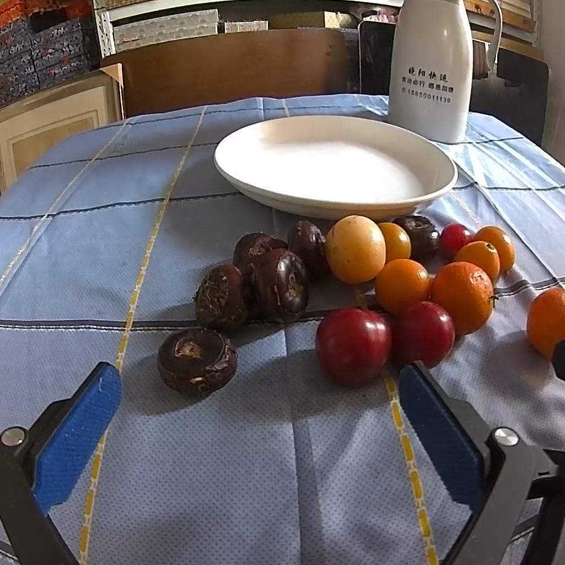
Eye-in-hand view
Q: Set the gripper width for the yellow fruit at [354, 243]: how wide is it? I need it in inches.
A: 1.5 inches wide.
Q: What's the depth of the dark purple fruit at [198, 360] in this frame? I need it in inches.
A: About 6.6 inches from the camera.
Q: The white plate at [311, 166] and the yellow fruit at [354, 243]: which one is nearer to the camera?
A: The yellow fruit is the nearer one.
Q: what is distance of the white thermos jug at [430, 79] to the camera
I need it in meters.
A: Depth: 0.394 meters.
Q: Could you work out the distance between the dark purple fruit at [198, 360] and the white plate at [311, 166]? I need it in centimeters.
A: Somewhere around 27.1 centimeters.
